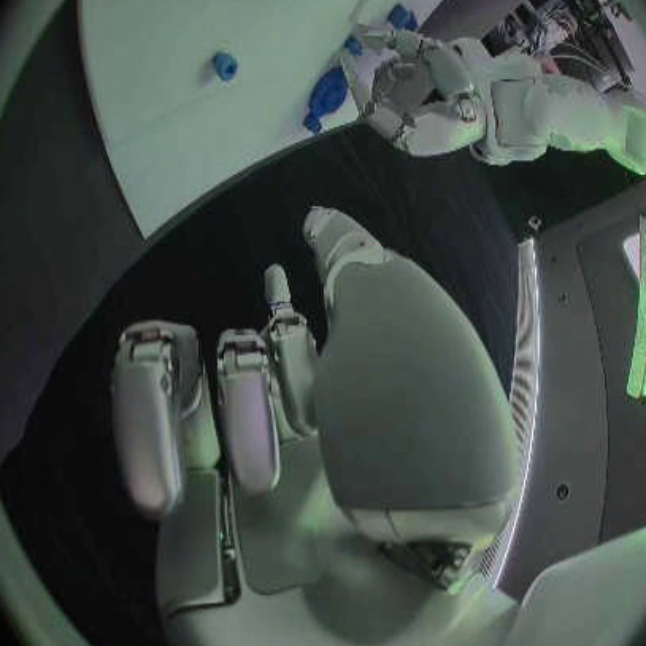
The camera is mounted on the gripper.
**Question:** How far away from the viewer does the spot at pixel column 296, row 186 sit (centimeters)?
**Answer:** about 30.3 cm

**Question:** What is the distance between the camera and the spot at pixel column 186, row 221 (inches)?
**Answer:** about 8.4 in

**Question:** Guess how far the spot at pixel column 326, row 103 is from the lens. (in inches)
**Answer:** about 8.3 in

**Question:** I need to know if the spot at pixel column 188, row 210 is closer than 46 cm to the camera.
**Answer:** yes

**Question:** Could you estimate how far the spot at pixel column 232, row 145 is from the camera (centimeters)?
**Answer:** about 17.9 cm

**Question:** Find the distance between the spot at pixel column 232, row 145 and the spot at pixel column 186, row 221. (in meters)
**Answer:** about 0.091 m

